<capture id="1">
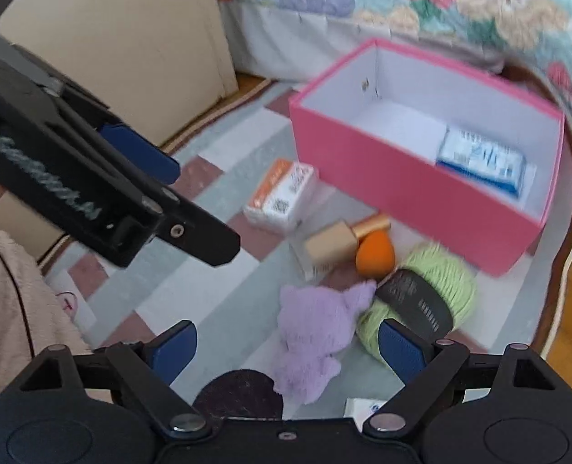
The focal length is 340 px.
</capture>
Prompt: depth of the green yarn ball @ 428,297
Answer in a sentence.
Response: The depth is 246 millimetres.

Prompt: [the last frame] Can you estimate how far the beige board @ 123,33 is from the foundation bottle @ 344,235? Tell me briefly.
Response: Best guess: 372 millimetres.

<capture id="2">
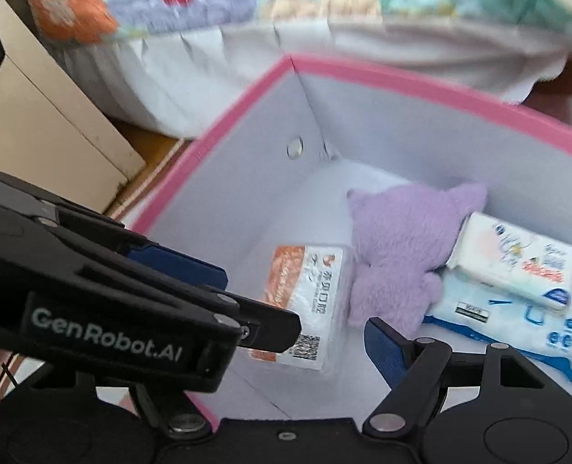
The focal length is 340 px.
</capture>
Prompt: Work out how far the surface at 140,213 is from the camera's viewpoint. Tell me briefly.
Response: 182 millimetres from the camera.

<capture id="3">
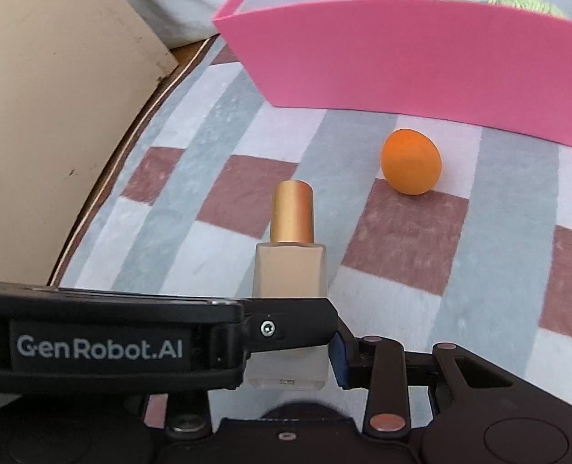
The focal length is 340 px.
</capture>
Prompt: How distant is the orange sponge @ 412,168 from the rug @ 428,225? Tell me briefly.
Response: About 38 millimetres.

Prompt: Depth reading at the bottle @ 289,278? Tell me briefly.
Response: Approximately 135 millimetres.

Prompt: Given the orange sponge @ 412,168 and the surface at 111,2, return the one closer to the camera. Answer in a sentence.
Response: That's the orange sponge @ 412,168.

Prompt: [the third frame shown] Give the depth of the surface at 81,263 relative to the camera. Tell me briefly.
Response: Somewhere near 324 millimetres.

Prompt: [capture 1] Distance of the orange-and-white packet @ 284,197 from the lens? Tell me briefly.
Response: About 365 millimetres from the camera.

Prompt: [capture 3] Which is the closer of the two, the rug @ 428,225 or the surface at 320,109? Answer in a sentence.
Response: The rug @ 428,225 sits closer.

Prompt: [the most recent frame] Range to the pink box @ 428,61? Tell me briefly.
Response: Around 185 millimetres.

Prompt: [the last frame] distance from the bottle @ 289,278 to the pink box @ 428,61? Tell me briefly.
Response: Roughly 165 millimetres in a straight line.

